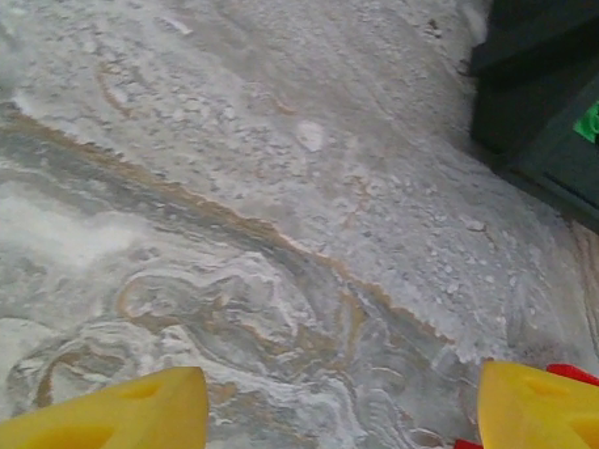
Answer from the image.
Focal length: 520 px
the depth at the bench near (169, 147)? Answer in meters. 0.147
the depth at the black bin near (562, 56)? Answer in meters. 0.174
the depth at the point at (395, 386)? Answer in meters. 0.180
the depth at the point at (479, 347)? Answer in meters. 0.204
